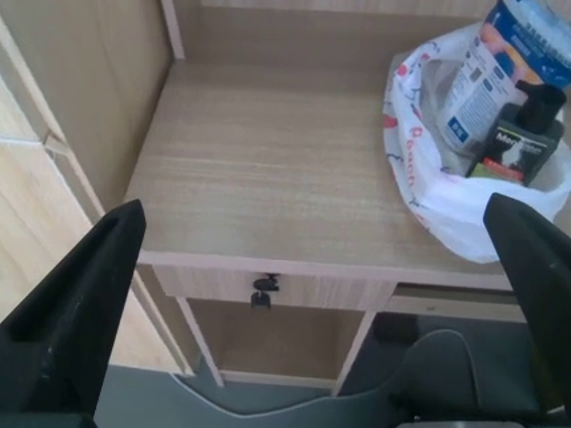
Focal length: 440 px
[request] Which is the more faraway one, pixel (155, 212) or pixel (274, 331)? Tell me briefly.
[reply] Looks like pixel (274, 331).
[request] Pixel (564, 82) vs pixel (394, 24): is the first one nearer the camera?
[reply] yep
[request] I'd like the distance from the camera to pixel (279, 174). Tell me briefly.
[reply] 52.8 centimeters or so.
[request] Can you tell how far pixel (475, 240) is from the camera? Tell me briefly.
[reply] About 43.1 centimeters from the camera.
